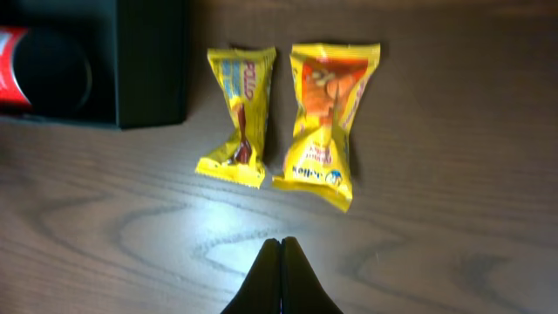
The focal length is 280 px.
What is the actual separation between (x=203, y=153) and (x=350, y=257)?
160 millimetres

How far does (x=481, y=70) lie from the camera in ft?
0.68

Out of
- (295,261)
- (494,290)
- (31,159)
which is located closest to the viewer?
(295,261)

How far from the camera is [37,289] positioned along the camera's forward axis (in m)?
0.32

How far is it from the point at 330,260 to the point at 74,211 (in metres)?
0.26

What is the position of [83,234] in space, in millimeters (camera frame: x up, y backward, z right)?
(-83, -295, -203)

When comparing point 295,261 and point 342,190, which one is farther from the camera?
point 342,190

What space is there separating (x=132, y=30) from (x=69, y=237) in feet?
0.80

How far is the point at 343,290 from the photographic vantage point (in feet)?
0.82

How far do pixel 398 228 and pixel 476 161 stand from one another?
0.261ft

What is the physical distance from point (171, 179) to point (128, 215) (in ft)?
0.21

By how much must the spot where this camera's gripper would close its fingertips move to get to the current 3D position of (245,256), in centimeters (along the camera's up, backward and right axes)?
(-6.0, -16.9, -2.9)

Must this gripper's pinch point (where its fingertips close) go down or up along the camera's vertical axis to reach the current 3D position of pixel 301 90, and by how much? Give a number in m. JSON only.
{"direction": "up", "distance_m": 0.083}

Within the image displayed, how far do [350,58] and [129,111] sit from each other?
0.519 feet

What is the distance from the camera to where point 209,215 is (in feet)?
0.87

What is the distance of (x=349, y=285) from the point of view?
0.819 ft

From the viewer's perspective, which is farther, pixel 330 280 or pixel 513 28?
pixel 330 280

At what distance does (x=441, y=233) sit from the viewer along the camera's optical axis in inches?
9.01

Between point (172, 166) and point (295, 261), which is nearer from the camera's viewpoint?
point (295, 261)

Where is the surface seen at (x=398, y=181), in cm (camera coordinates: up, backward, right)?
(-2.2, -22.9, 10.0)

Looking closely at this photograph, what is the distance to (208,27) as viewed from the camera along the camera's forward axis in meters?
0.24

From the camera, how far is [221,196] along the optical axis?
260 mm

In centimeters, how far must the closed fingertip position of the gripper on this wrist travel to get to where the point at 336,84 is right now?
13.8

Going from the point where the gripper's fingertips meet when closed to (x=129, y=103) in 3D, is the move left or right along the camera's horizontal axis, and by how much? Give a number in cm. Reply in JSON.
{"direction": "left", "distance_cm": 9.7}

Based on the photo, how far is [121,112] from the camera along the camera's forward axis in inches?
7.07

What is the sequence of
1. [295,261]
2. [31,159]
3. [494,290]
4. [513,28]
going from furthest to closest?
[31,159] > [494,290] > [513,28] > [295,261]

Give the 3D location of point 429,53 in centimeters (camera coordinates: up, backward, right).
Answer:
(7.7, -21.2, 11.6)
